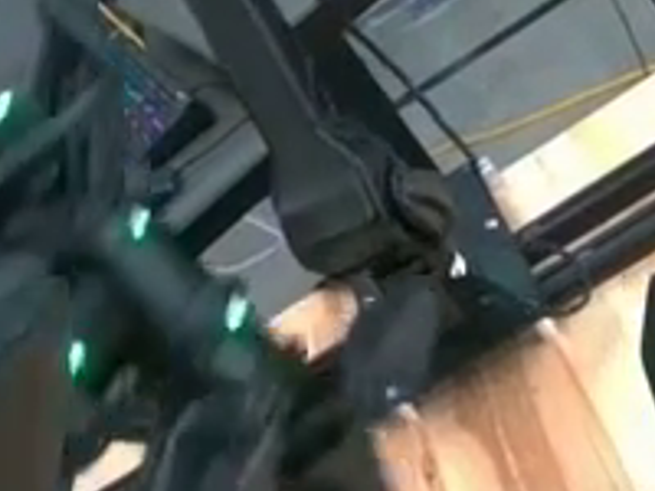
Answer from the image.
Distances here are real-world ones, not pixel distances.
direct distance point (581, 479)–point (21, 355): 0.536 m
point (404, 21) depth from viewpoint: 3.445 m
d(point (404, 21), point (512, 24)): 0.555 m
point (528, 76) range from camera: 2.686 m
